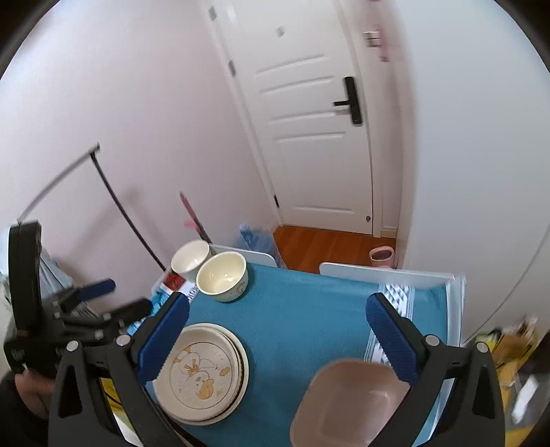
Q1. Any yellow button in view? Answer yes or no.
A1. no

Q2. Can you tell how much farther the camera is from point (187, 115) than from point (368, 359) in mm?
A2. 736 mm

Q3. Where in the image do you see the plates, and how far from the camera (in mm)?
A3. (202, 375), 279 mm

Q4. How far into the scene is the beige square basin, counting from the camera in mm?
A4. 195 mm

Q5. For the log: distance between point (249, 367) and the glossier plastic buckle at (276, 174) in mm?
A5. not in this picture

Q6. Estimate the true distance between point (362, 141) and point (150, 388). Answer in mm.
A6. 1361 mm

